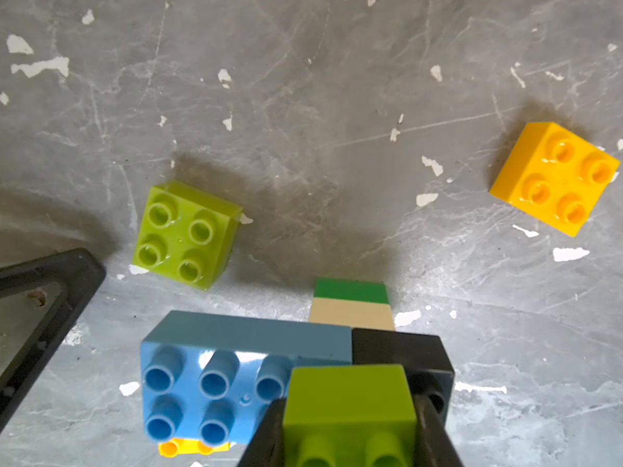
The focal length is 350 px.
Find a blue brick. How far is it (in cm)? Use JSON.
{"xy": [217, 362], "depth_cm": 10.2}
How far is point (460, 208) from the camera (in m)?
0.157
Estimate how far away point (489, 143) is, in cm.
15.2
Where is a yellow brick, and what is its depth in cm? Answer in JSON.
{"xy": [555, 174], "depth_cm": 13.5}
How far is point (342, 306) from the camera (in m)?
0.139
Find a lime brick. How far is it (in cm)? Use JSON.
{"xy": [348, 425], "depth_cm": 7.3}
